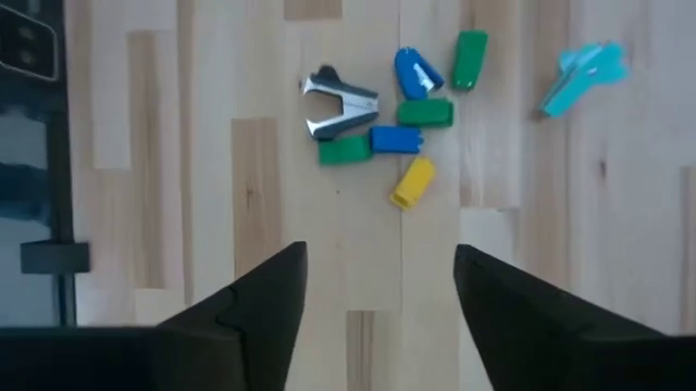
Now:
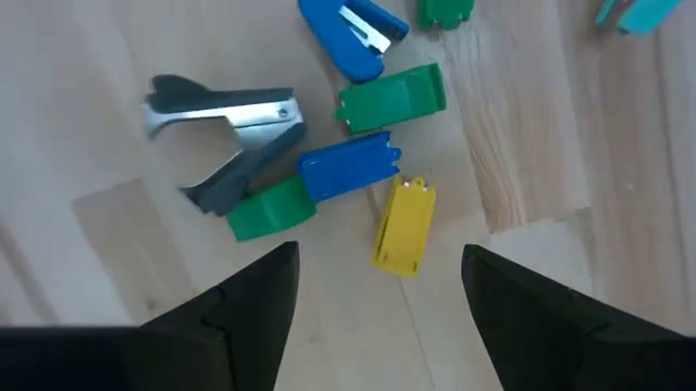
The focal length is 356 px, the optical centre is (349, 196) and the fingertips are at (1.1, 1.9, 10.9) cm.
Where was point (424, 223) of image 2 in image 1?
[423, 183]
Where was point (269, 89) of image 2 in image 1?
[367, 90]
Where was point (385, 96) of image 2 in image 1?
[423, 108]
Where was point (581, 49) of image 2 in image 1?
[528, 121]
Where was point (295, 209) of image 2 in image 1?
[361, 152]
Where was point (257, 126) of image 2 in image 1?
[354, 107]
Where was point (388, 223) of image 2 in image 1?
[404, 177]
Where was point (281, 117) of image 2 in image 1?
[367, 106]
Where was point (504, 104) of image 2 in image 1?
[483, 139]
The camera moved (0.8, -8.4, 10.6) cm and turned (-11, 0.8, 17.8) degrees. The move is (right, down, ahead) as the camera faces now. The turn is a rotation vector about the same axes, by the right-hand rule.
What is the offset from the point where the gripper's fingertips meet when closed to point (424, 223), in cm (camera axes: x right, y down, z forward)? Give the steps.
Match in image 1: (423, 183)
Lens distortion: small
With the camera's turn undone = (423, 183) rotated by (11, -0.8, -17.8) degrees = (402, 92)
Parallax in y = 92 - 223 = -131 px
Pixels from centre = 92 - 196 = -104 px
Depth = (focal length * move down - pixels from centre * move ahead) / parallax = (356 * (-8.4) - (-104) * 10.6) / (-131) = (-2990.4 - (-1102.4)) / (-131) = -1888 / (-131) = 14.4 cm
Right of the camera = (x - centre x) * depth / focal length = (424 - 349) * 14.4 / 356 = 3.0 cm
Down from the camera = (y - centre y) * depth / focal length = (223 - 196) * 14.4 / 356 = 1.1 cm
From the fingertips = (right, down, depth) - fingertips = (3.0, 1.1, 14.4) - (1.1, 1.9, 10.9) = (1.9, -0.8, 3.5) cm
Between the fingers? no
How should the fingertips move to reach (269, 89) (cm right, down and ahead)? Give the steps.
Match in image 1: (367, 90)
Lens distortion: small
With the camera's turn undone = (367, 90) rotated by (11, -0.8, -17.8) degrees = (316, 11)
Parallax in y = 11 - 89 = -78 px
Pixels from centre = 11 - 196 = -185 px
Depth = (focal length * move down - pixels from centre * move ahead) / parallax = (356 * (-8.4) - (-185) * 10.6) / (-78) = (-2990.4 - (-1961)) / (-78) = -1029.4 / (-78) = 13.2 cm
Right of the camera = (x - centre x) * depth / focal length = (269 - 349) * 13.2 / 356 = -3.0 cm
Down from the camera = (y - centre y) * depth / focal length = (89 - 196) * 13.2 / 356 = -4.0 cm
From the fingertips = (right, down, depth) - fingertips = (-3.0, -4.0, 13.2) - (1.1, 1.9, 10.9) = (-4.1, -5.9, 2.3) cm
Between the fingers? no
